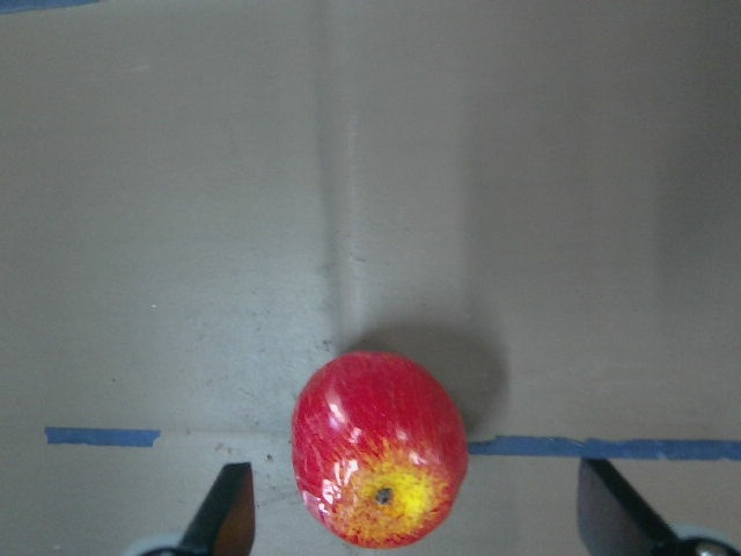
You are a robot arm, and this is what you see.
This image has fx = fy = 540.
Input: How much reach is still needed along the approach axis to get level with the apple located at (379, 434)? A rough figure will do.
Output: 5 cm
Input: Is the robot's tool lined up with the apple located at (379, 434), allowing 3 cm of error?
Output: yep
